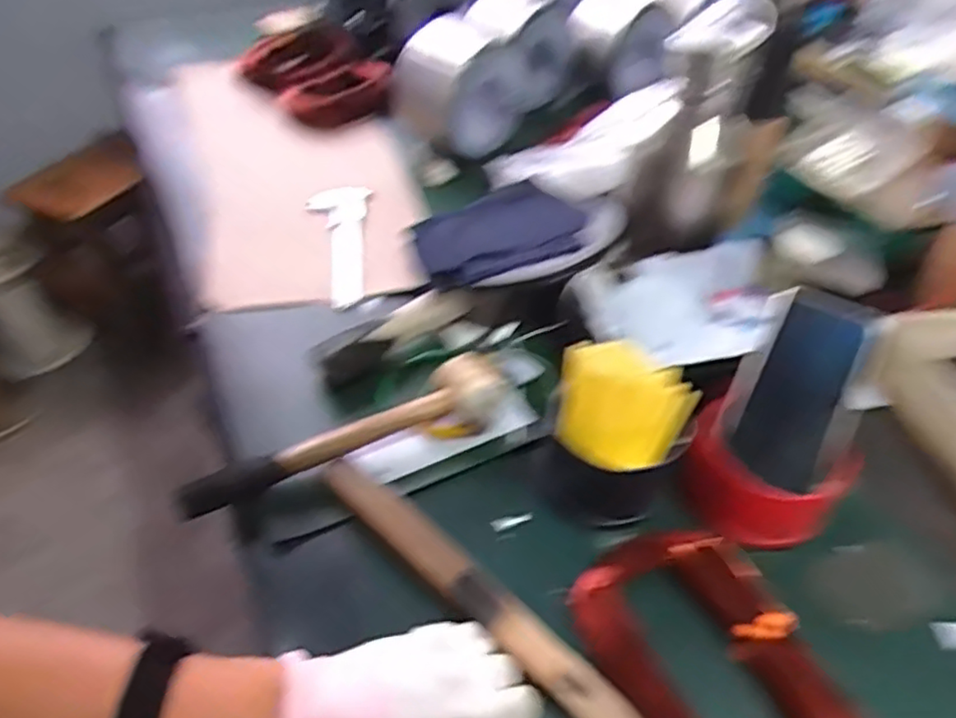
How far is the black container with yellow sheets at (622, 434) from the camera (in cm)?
49.8
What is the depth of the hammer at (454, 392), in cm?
51.1
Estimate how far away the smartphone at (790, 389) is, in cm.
49.7
